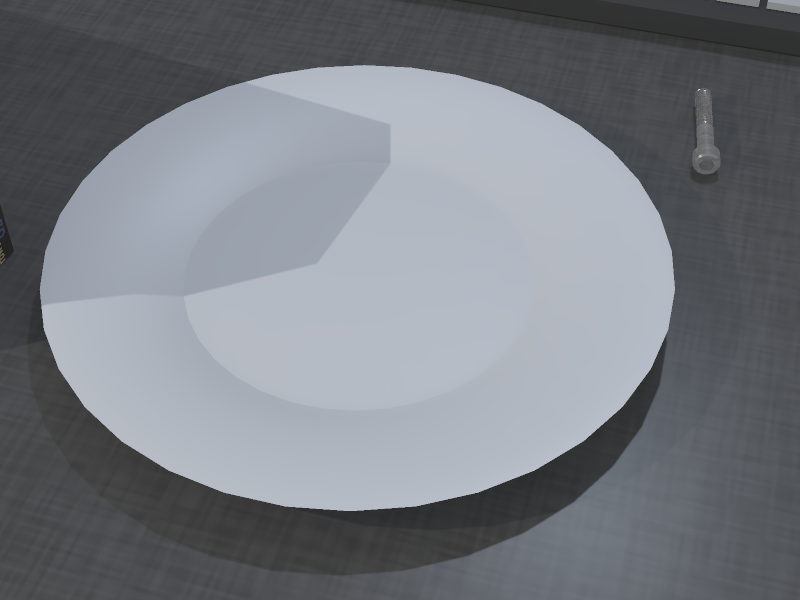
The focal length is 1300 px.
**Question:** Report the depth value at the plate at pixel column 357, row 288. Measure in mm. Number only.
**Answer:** 406

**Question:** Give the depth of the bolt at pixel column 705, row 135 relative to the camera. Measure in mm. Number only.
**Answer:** 453

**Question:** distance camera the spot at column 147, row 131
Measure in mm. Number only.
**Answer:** 444

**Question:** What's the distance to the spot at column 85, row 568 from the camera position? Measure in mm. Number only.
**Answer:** 340

